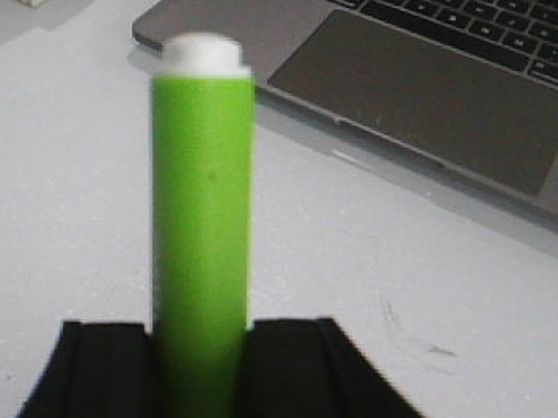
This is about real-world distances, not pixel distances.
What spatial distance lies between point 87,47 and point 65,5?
42mm

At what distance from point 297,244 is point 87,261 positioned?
89 millimetres

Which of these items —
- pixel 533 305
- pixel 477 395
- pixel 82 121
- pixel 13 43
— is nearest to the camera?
pixel 477 395

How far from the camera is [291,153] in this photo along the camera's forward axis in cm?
37.2

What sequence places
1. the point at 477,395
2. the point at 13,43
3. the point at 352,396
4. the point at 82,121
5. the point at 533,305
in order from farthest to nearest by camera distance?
1. the point at 13,43
2. the point at 82,121
3. the point at 533,305
4. the point at 477,395
5. the point at 352,396

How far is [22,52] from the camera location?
39.6cm

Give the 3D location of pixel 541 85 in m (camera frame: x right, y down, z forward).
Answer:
(0.135, -0.065, 0.421)

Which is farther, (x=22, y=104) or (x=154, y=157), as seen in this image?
(x=22, y=104)

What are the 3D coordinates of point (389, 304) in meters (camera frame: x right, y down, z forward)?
(0.043, 0.038, 0.320)

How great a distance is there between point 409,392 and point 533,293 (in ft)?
0.25

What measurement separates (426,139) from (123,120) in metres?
0.15

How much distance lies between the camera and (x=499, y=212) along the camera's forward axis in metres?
0.36

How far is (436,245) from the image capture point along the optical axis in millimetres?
346

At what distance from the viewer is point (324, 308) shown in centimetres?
31.4

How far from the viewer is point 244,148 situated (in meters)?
0.10

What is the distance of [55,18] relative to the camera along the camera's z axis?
42.1cm

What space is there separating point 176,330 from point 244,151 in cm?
2.7

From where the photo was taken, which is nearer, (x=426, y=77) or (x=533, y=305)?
(x=533, y=305)

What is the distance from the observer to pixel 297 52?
1.353 ft

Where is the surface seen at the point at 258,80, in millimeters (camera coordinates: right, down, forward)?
(-10, -65, 393)

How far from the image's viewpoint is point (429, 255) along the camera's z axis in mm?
342

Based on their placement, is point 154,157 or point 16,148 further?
point 16,148

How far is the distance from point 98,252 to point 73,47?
14.3 cm
